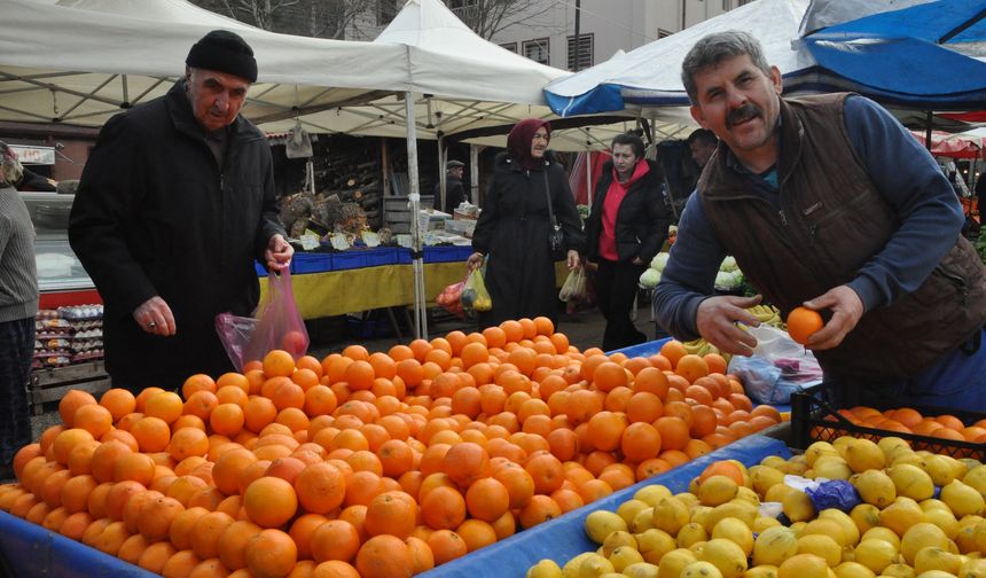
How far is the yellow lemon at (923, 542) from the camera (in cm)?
155.9
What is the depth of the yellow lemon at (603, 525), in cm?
180.2
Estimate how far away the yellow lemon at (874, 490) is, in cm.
173.6
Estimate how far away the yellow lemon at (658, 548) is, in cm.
163.9
